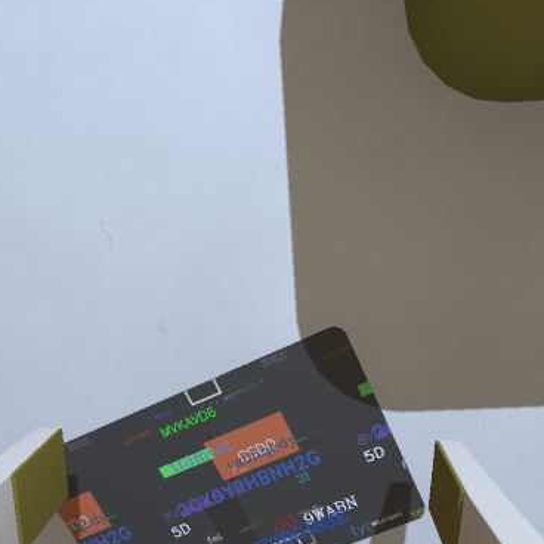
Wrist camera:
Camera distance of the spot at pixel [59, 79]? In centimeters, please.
The depth is 10.7 cm.
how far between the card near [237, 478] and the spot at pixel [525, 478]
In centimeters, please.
Around 7.0 cm, point to point.
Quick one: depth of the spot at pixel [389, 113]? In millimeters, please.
102 mm or so.
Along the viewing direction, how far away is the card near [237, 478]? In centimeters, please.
It's 11.7 cm away.
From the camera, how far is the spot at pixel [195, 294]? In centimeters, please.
Roughly 11.2 cm from the viewpoint.
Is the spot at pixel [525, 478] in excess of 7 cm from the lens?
Yes
